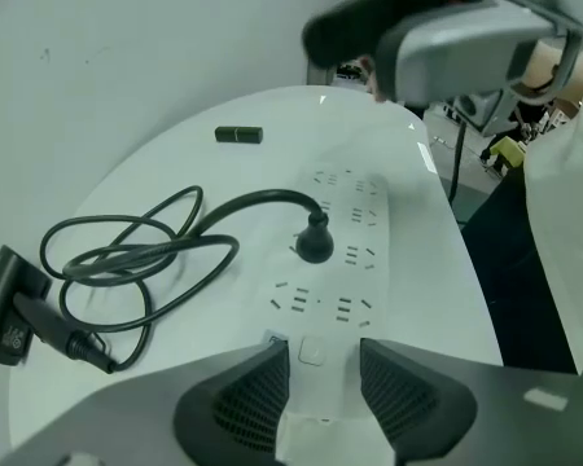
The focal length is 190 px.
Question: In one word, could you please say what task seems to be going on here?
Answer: Plugging

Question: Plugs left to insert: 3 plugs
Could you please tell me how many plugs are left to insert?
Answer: There are 3 plugs left to insert.

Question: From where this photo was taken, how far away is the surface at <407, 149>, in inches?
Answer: 11.0in

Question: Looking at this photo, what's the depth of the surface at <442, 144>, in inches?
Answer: 72.5in

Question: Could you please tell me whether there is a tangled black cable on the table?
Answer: Yes, a tangled black cable is lying on the table.

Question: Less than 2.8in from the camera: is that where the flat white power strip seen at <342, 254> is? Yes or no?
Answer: no

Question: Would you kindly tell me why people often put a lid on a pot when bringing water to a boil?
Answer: A lid keeps the heat in, so the water boils faster.

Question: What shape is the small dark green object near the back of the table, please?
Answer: It looks like a small rectangular block.

